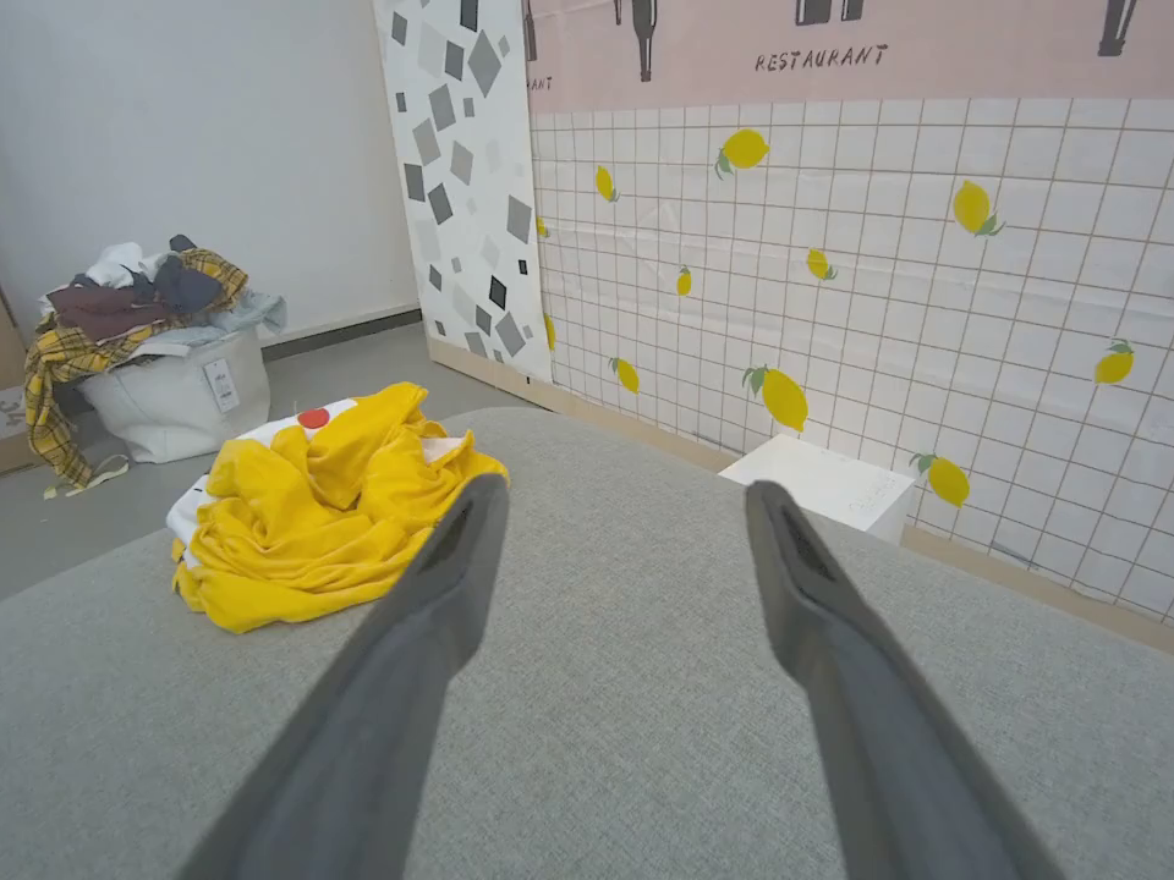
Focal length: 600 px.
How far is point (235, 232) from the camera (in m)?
1.69
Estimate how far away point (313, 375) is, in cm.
174.2
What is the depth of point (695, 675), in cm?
28.2
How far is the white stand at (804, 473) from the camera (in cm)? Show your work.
Physical size ≈ 22.7 cm
Edges: (749, 453), (905, 511)
Size in the image = √((905 − 749)² + (511 − 453)²) = 166 px
Depth = focal length × physical size ÷ size in the image = 600 × 22.7 ÷ 166 = 82.0 cm
